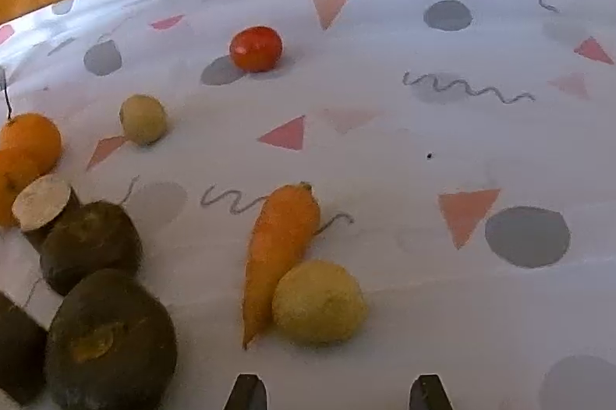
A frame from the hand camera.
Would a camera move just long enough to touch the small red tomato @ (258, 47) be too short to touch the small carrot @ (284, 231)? no
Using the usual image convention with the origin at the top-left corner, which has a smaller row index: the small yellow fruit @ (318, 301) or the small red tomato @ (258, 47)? the small red tomato
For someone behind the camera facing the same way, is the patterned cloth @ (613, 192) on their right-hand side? yes
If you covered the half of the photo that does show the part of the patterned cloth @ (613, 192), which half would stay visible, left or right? left
